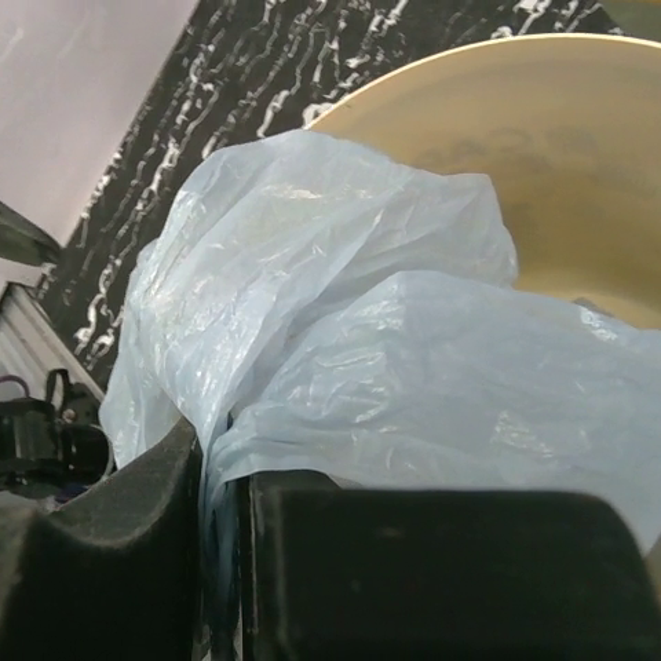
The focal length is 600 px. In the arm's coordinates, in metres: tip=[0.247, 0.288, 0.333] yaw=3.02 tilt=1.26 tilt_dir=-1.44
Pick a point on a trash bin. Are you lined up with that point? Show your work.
Trash bin: pixel (658, 164)
Going straight down, the gripper lands at: (537, 475)
Gap right in the image ≈ 0.100 m
Gap up in the image ≈ 0.100 m
Image right, in the arm's axes = (cos(yaw), sin(yaw)) = (cos(3.02), sin(3.02)) = (-0.993, 0.121)
Image up, in the arm's axes = (-sin(yaw), cos(yaw)) = (-0.121, -0.993)
Move = gap right × image right + gap up × image up = 0.100 × (-0.993, 0.121) + 0.100 × (-0.121, -0.993) = (-0.111, -0.087) m
Target = tip + move = (0.247, 0.288) + (-0.111, -0.087) = (0.136, 0.201) m
Length of the move = √((-0.111)² + (-0.087)²) = 0.141 m
Lined up (within 0.02 m)? 0.141 ≥ 0.02, so no
